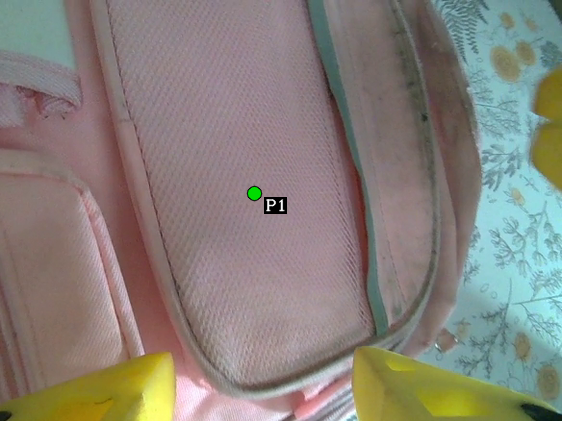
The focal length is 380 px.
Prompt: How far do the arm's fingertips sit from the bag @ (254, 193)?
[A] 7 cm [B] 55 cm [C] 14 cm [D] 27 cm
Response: [A] 7 cm

